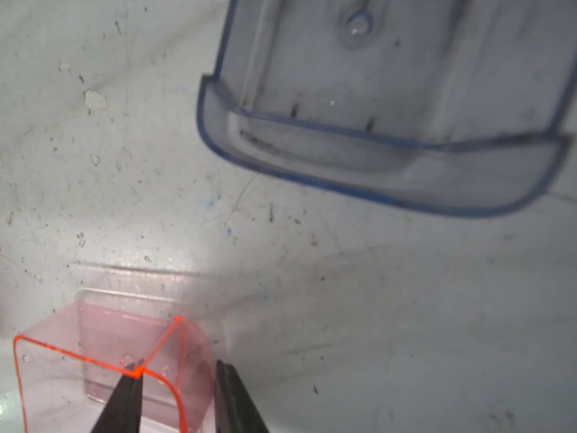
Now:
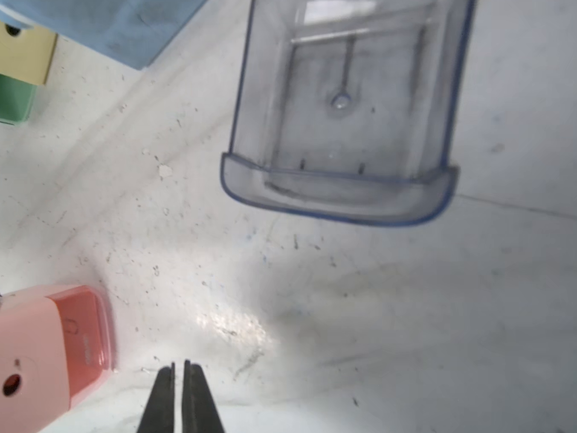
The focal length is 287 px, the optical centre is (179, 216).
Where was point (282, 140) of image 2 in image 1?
[270, 73]
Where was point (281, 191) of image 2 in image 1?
[260, 145]
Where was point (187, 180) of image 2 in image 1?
[128, 117]
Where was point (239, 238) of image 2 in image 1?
[198, 204]
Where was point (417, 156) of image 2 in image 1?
[447, 116]
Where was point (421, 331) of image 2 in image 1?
[399, 320]
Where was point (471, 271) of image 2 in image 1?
[467, 258]
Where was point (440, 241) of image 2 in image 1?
[441, 222]
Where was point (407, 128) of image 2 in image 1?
[436, 75]
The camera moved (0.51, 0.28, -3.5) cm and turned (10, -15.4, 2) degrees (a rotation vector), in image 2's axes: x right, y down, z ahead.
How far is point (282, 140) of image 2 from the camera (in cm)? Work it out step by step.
In image 1: (270, 73)
Lens distortion: small, but non-square pixels can throw off triangulation
Depth by eye ≈ 10.9 cm
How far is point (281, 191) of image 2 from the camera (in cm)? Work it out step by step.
In image 1: (260, 145)
Lens distortion: small
Without the rotation = (260, 145) rotated by (-10, 15.4, -2) degrees = (347, 187)
Shift in x = 347 − 281 = 66 px
Pixels from centre = 347 − 179 = 168 px
Depth = (focal length × move right − pixels from centre × move ahead) / shift = (287 × 0.51 − 168 × (-3.5)) / 66 = (146.37 − (-588)) / 66 = 734.37 / 66 = 11.1 cm
